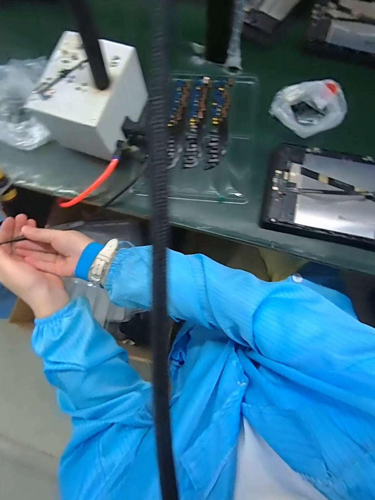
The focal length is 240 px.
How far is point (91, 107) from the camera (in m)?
0.38
